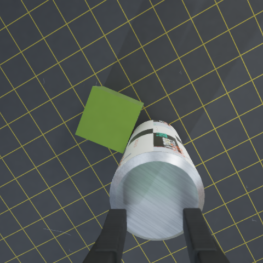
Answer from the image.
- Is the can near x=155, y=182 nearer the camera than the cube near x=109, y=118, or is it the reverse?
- Going with the can.
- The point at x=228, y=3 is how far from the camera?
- Estimated at 22.9cm.
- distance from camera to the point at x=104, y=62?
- About 25.0cm.
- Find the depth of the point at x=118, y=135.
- Roughly 21.6cm from the viewpoint.
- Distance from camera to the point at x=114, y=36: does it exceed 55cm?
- nope
